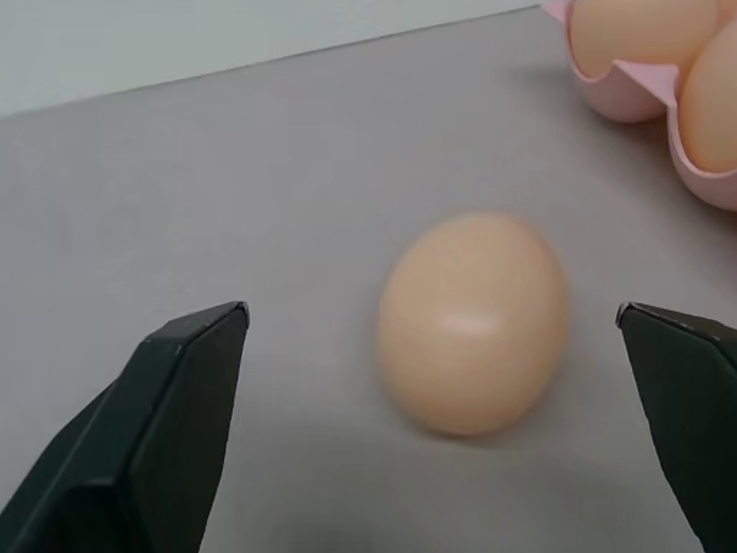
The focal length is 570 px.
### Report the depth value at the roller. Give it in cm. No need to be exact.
I'd need a view that shows the roller, and this one doesn't.

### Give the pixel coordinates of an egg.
(473,323)

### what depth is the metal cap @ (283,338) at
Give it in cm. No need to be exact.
I can't spot any metal cap.

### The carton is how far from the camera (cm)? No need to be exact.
The carton sits about 14 centimeters away.

